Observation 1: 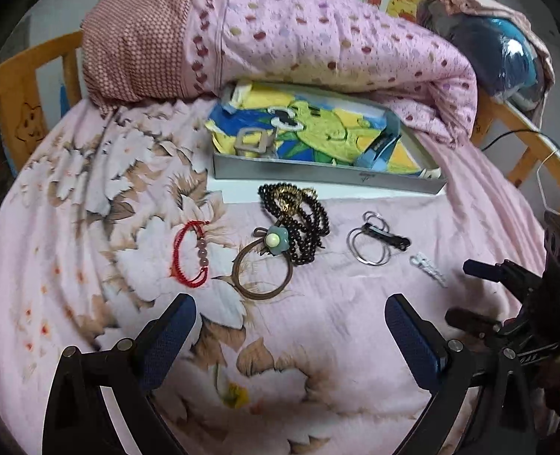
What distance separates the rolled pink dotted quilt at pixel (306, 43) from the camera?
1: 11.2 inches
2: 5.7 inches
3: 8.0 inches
1
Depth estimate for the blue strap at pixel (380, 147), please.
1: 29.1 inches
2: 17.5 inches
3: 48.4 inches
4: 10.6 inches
4
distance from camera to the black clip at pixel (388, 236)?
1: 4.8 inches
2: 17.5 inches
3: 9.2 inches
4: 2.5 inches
3
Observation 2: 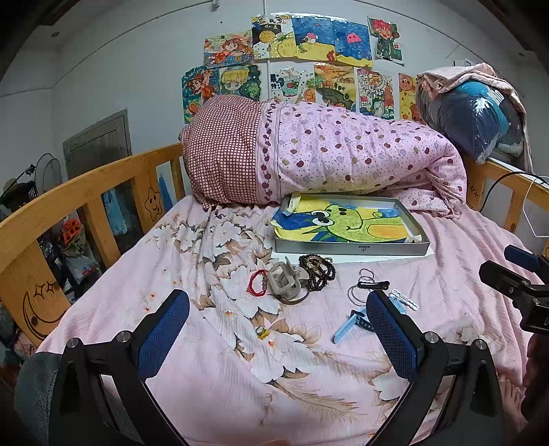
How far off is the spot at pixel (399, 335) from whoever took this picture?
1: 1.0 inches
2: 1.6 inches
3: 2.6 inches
3
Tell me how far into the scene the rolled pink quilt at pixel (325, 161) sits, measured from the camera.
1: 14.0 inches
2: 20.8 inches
2
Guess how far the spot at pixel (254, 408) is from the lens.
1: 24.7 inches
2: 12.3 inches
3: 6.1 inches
3
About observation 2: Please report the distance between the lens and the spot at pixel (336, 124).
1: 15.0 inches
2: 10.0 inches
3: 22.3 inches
3
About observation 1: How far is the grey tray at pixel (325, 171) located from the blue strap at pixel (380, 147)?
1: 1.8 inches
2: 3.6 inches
2
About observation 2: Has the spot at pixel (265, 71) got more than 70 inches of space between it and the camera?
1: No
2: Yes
1
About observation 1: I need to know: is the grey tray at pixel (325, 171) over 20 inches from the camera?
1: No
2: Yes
1
